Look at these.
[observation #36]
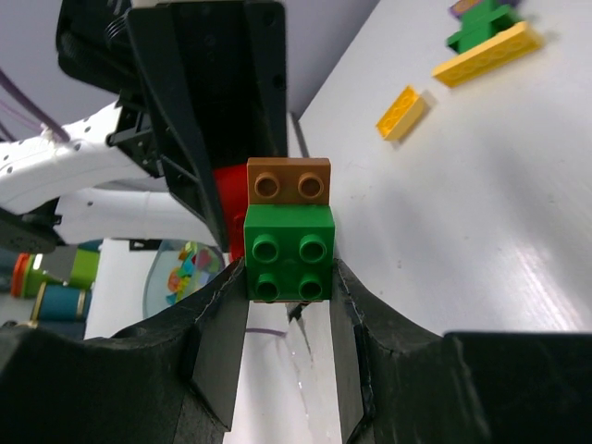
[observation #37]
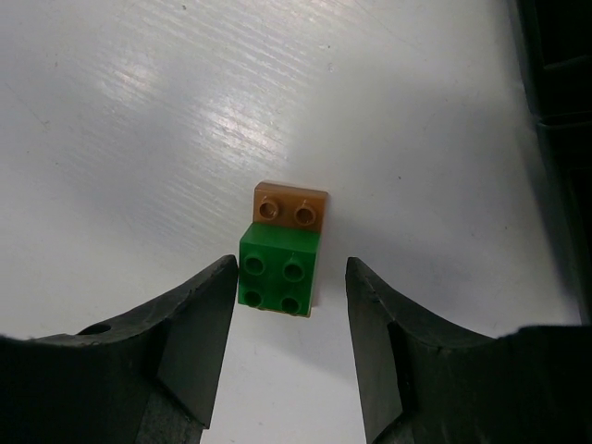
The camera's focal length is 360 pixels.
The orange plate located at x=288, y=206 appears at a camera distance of 15.8 cm.
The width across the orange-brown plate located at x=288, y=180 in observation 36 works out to 1.8 cm.
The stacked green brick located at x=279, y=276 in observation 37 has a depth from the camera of 15.1 cm.
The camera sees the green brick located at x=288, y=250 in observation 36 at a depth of 13.1 cm.
